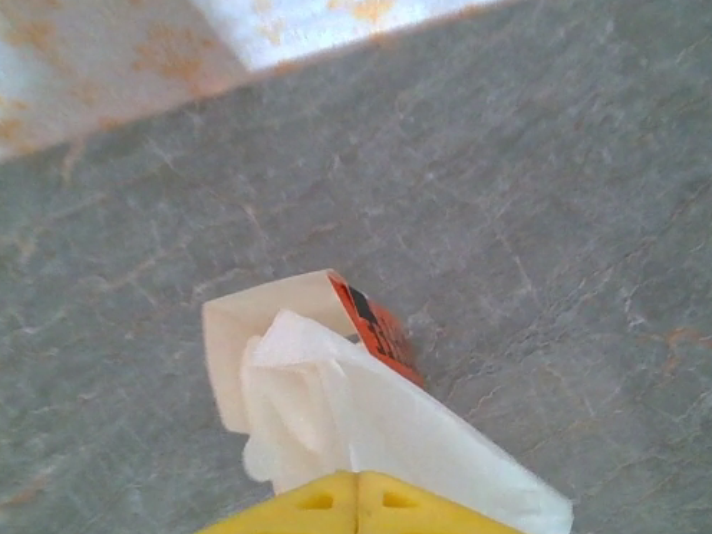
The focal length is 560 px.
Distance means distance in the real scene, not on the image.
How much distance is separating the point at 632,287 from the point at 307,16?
0.911ft

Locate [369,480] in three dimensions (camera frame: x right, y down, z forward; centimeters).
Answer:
(0.2, 3.3, 8.5)

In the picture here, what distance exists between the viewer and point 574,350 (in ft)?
1.02

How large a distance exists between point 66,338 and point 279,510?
34.4 centimetres

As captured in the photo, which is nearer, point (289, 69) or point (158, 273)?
point (158, 273)

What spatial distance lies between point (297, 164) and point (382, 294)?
0.11 meters

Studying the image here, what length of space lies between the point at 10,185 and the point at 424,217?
0.31 meters

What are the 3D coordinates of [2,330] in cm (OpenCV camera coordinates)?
(-24.0, 4.3, 37.8)

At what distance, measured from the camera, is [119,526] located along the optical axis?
0.32 metres

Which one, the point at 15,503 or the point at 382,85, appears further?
the point at 382,85

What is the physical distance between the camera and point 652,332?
0.31m

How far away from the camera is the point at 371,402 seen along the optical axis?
123 mm

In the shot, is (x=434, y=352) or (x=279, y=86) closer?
(x=434, y=352)

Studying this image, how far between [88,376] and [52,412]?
0.100ft

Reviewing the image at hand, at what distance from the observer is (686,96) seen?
0.36 m

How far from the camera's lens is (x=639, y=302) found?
12.43 inches

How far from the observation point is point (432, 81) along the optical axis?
1.298ft

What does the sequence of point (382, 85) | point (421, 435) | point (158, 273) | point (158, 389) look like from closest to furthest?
point (421, 435) → point (158, 389) → point (158, 273) → point (382, 85)

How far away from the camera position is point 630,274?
32.2 cm

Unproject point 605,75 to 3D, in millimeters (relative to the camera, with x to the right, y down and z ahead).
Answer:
(166, -127, 375)

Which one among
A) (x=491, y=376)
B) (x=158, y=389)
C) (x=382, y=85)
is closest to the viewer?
(x=491, y=376)

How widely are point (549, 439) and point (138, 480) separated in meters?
0.24

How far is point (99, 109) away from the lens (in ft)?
1.38
